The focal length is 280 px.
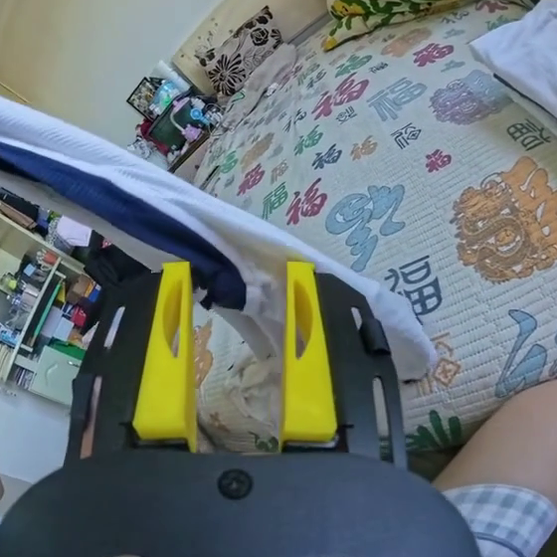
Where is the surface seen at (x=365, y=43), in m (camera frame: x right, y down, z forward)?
(0.364, -0.879, 0.821)

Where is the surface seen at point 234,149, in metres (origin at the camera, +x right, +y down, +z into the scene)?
(-0.192, -0.587, 1.184)

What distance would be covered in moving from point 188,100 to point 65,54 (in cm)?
138.7

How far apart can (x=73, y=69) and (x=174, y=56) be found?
1038 millimetres

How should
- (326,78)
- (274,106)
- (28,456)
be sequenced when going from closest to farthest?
(326,78) → (274,106) → (28,456)

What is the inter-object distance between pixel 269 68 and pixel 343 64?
0.702m

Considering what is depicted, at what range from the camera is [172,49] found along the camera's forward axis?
1.633 m

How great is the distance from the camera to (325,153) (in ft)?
2.051

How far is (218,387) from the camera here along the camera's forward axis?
0.498 m

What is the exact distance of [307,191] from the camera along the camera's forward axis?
0.603 meters

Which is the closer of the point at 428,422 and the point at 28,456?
the point at 428,422

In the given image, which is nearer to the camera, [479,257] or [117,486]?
[117,486]

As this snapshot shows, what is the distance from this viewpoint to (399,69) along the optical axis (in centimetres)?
59.2

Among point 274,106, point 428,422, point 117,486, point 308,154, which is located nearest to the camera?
point 117,486

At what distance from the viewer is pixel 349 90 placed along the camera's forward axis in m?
0.706

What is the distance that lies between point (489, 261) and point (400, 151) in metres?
0.278

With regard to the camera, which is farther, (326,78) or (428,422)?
(326,78)

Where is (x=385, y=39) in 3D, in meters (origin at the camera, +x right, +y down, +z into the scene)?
(0.410, -0.824, 0.738)

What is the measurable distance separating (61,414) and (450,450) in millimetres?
2986

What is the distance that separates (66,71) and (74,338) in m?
2.479

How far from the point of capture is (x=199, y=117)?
5.702 ft

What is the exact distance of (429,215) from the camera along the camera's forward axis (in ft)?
1.227

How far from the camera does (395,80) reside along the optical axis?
58.0 centimetres
